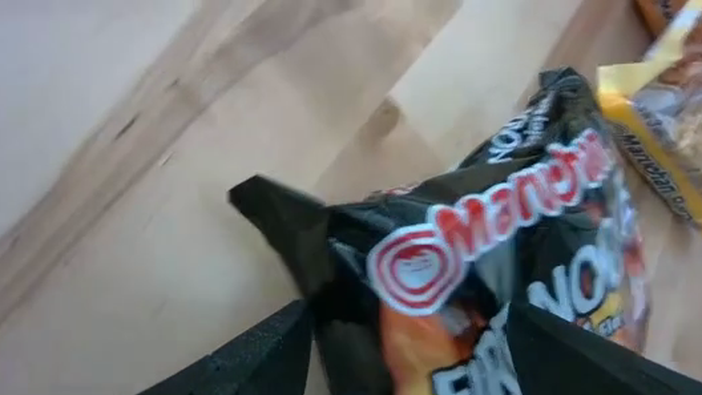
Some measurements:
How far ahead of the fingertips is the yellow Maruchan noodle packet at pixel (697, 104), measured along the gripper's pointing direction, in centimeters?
10.3 centimeters.
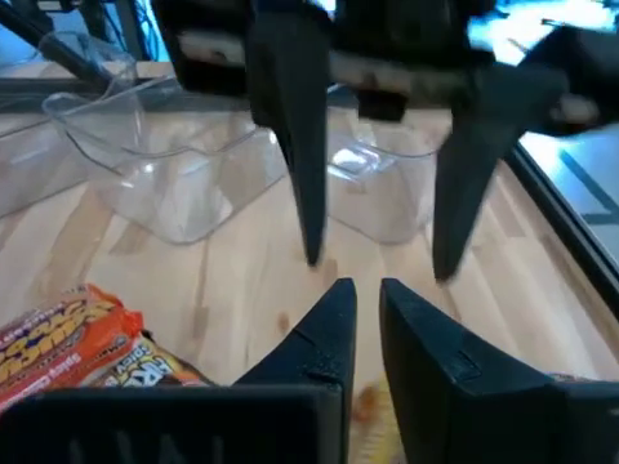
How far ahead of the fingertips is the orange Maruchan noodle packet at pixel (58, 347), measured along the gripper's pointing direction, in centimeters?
10.4 centimeters.
